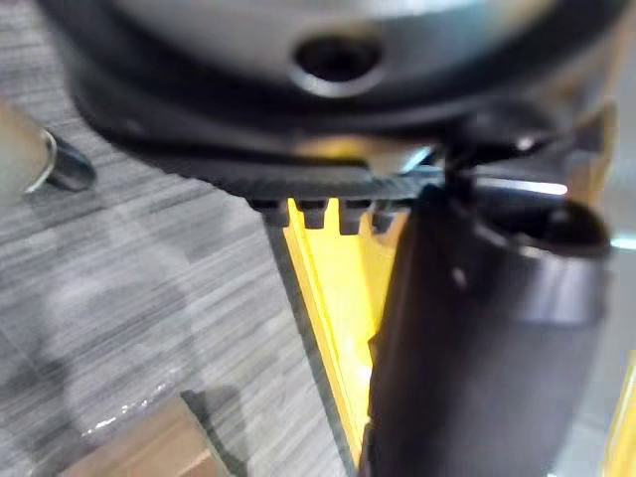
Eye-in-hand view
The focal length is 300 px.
How far off is pixel (x=91, y=378) from pixel (x=127, y=441) in centimetres? No need to be exact. 14cm
Give me the range from the camera to pixel (x=91, y=378). Answer in centimetres. No need to be exact. 58cm
Check whether the distance from the camera to pixel (x=127, y=441) exceeds 27cm. Answer yes or no. Yes
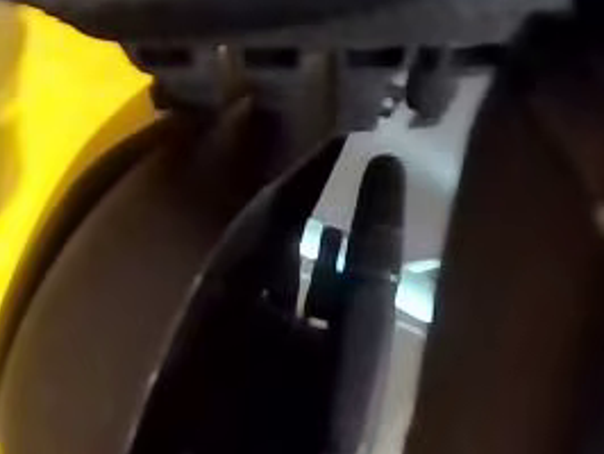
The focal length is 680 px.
How far off is pixel (x=296, y=103) from pixel (x=3, y=198) in centimetres? No need to be exact. 7cm
Give me the range from the camera to pixel (x=173, y=282). Answer in centimetres. No need to be exact. 16cm
Check whether the distance from the camera to pixel (x=434, y=314) exceeds 3.8cm. Answer yes or no. Yes
